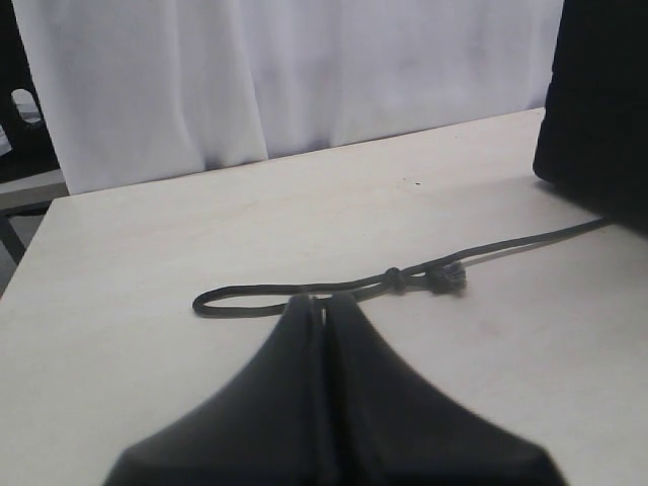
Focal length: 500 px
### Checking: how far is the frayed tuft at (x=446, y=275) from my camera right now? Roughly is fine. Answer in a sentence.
In this image, the depth of the frayed tuft at (x=446, y=275) is roughly 0.41m.

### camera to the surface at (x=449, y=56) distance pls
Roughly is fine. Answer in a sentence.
The surface at (x=449, y=56) has a depth from the camera of 0.66m.

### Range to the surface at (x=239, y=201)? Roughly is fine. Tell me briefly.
The camera depth at the surface at (x=239, y=201) is 0.57m.

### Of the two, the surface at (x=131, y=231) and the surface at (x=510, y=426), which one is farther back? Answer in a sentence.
Given the surface at (x=131, y=231) and the surface at (x=510, y=426), the farther one from the lens is the surface at (x=131, y=231).

